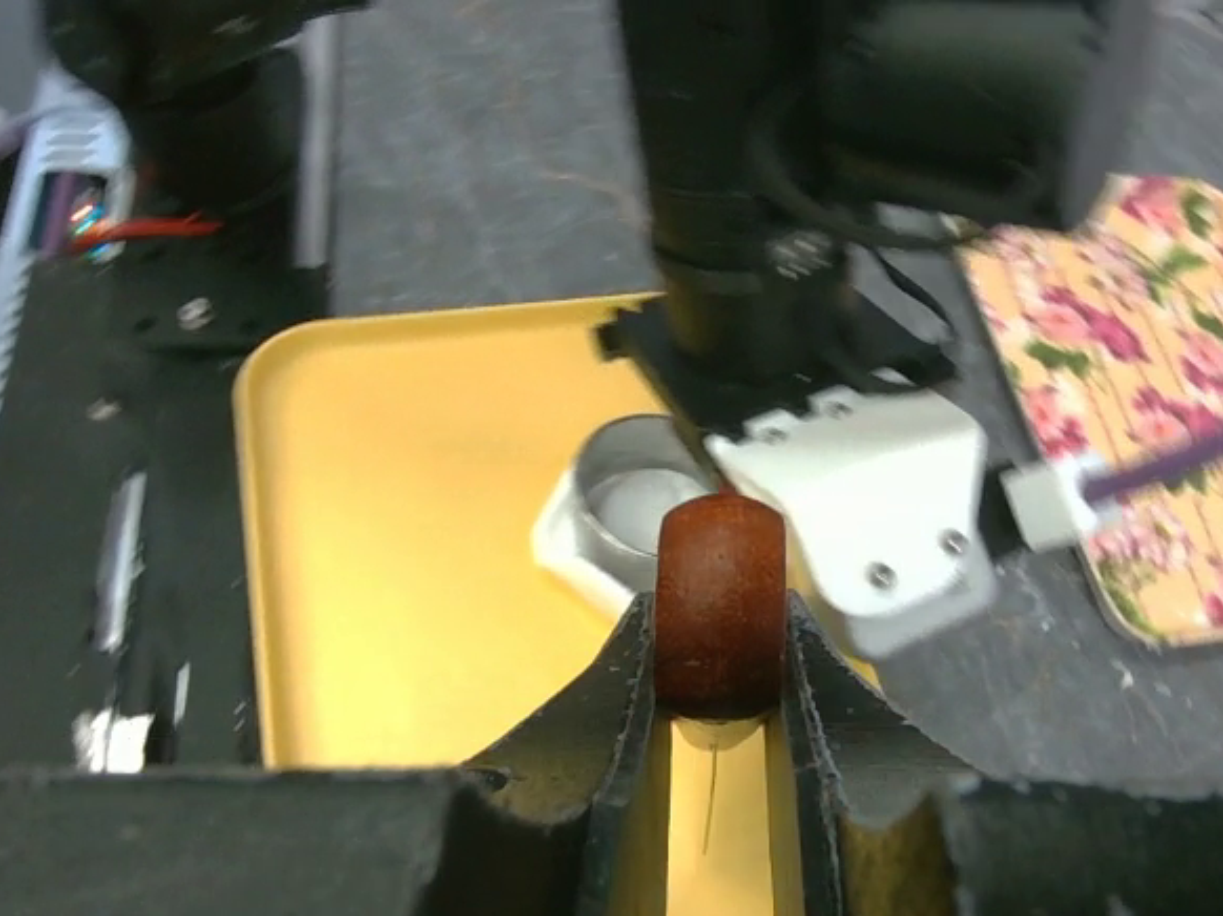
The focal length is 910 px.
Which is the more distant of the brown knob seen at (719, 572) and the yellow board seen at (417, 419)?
the yellow board
